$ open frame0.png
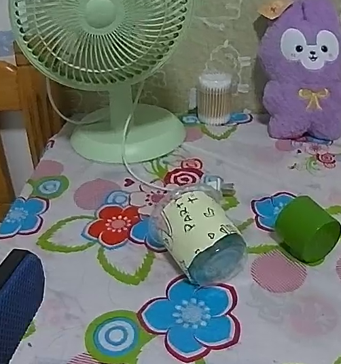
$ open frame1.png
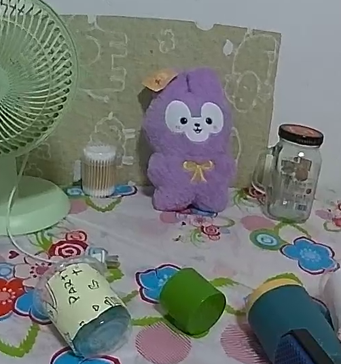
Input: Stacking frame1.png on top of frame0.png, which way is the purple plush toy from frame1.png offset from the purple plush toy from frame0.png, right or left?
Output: Left
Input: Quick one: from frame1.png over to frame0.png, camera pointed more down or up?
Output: Down
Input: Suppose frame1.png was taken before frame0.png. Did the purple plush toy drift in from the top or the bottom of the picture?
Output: The bottom
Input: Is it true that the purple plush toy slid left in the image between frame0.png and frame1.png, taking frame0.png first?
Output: Yes
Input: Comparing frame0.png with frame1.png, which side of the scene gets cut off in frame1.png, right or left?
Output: Left
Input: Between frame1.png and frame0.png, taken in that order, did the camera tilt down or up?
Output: Down
